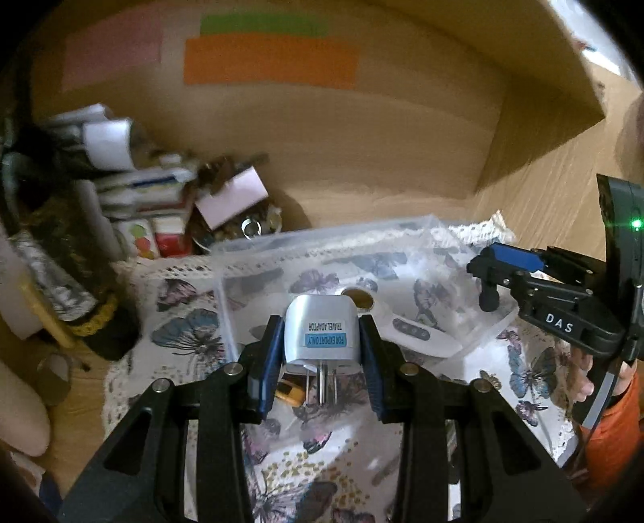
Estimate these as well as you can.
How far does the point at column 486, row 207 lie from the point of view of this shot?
41.5 centimeters
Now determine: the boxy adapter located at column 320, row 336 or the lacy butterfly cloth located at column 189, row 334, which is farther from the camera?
the lacy butterfly cloth
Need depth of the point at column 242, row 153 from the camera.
27.3 centimeters
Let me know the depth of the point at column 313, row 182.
33.3 centimeters
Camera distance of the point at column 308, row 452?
14.1 centimeters
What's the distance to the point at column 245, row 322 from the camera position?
22.2 centimeters
